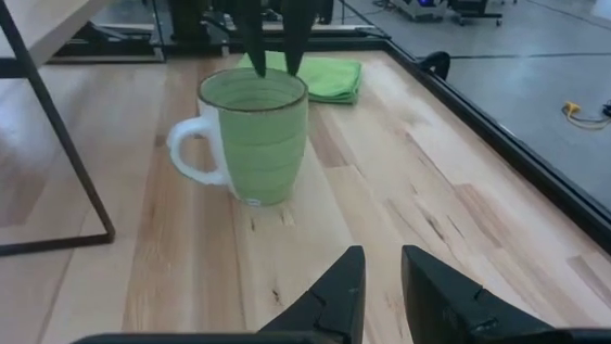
Q: The green mug on the left side of the tool?
A: Yes.
Q: My fingers vs the black frame rail at column 17, row 68: how far apart, left to right? Tell me briefly.
A: 19.2cm to the left, roughly.
Q: In the tool frame, what's the up-or-down component of the offset to the green mug from the tool axis? Tell me briefly.
A: It's 1.5cm up.
Q: What is the vertical displacement of the black frame rail at column 17, row 68 from the gripper axis in the gripper frame? Tell me briefly.
A: 5.4cm up in the tool frame.
Q: Work out how far the green mug is from the camera's viewpoint. Tell me briefly.
A: 26.4cm from the camera.
